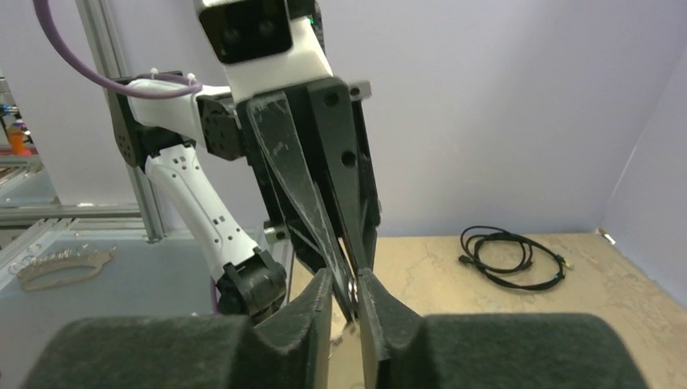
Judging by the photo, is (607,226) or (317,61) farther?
(607,226)

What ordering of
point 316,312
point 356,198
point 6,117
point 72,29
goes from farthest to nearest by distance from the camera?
1. point 6,117
2. point 72,29
3. point 356,198
4. point 316,312

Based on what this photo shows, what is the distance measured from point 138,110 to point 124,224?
1.575ft

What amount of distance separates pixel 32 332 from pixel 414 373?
736mm

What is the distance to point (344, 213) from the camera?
0.177 meters

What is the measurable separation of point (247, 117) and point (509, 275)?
651 mm

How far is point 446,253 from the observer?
29.47 inches

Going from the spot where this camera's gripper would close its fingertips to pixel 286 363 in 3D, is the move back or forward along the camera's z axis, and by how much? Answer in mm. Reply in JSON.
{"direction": "back", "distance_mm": 103}

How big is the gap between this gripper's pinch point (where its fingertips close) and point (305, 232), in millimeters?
60

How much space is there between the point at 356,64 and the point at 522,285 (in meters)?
0.520

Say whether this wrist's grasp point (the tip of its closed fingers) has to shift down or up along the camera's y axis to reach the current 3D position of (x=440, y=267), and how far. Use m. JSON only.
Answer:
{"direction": "down", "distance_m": 0.111}

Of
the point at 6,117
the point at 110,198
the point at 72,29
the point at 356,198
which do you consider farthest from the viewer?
the point at 6,117

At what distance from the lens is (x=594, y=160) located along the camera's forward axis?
0.766m

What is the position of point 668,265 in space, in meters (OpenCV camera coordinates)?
(0.624, 0.130, 0.681)

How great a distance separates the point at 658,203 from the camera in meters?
0.704

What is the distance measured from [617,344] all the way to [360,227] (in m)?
0.147

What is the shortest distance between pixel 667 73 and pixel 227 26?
870 mm

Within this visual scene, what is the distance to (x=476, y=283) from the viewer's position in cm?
67.0

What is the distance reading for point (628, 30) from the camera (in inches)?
25.20

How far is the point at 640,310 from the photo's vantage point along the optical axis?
0.617 metres

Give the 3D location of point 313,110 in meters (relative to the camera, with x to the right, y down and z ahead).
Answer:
(-0.019, -0.046, 0.183)

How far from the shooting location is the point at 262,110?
0.181 metres

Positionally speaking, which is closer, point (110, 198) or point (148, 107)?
point (148, 107)

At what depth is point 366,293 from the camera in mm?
106

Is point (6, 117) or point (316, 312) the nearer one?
point (316, 312)

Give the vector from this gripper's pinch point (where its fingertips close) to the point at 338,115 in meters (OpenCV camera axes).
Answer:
(-0.004, -0.070, 0.037)

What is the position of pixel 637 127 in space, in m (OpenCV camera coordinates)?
(0.609, -0.151, 0.735)
